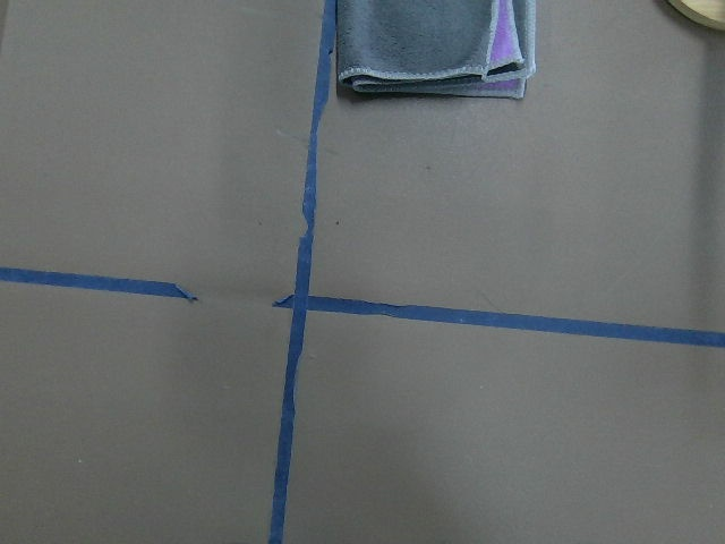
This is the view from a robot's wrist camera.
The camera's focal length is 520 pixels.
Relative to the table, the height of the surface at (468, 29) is 0.7in.
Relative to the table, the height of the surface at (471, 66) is 0.8in.
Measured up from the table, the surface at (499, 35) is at 0.7in.
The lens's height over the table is 14.4in.
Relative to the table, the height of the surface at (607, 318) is 0.0in.
